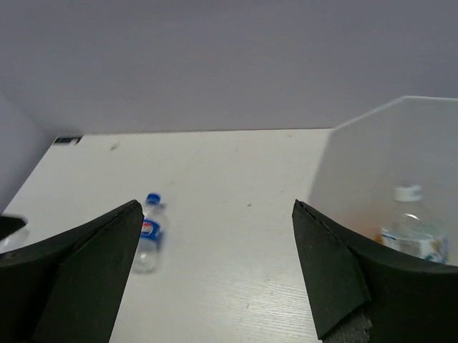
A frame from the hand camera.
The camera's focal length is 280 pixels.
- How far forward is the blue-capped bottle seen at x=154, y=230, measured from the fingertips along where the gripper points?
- 18.8cm.
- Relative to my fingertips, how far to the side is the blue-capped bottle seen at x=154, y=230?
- 14.5cm to the left.
